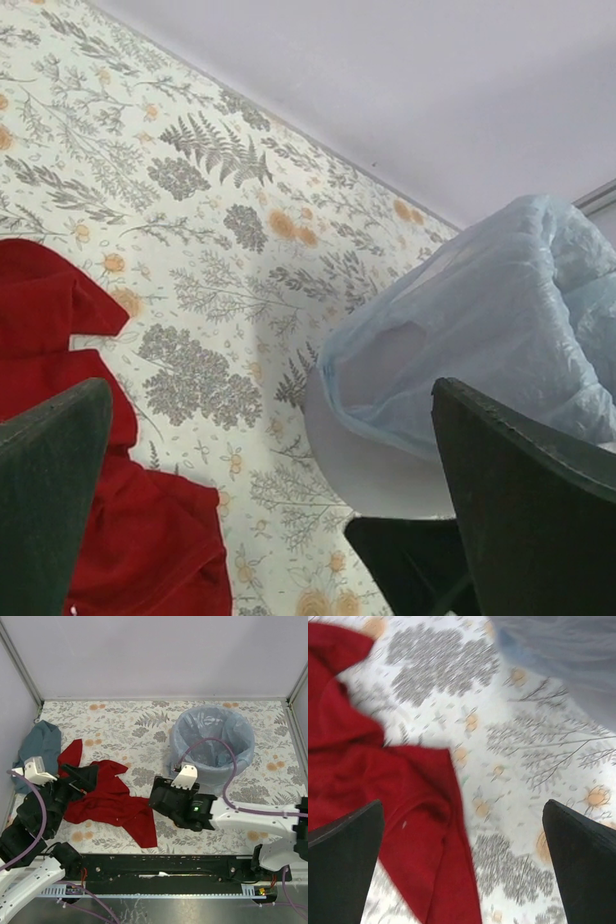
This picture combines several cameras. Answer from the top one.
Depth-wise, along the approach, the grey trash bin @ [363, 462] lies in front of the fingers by 127 mm.
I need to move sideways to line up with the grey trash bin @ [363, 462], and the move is 72 mm to the right.
